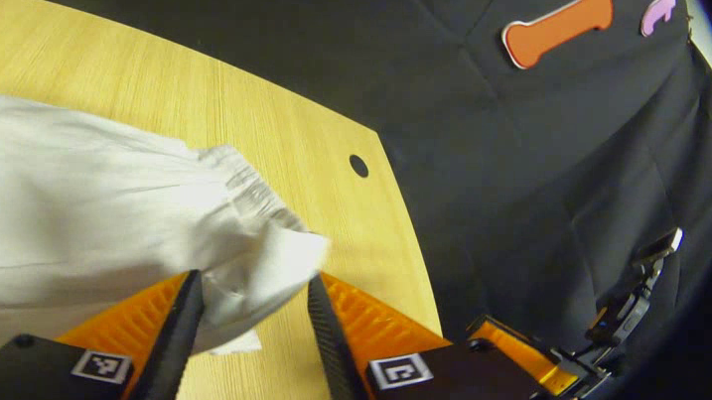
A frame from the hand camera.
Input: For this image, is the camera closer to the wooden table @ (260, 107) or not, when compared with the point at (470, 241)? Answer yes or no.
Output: Yes
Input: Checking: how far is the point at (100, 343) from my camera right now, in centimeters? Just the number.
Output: 6.5
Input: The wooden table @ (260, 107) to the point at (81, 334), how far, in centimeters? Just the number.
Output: 47.7
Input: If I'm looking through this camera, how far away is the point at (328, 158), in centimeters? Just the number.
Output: 57.4
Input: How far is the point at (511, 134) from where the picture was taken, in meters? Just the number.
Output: 0.736
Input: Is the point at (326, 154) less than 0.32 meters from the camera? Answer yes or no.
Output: No
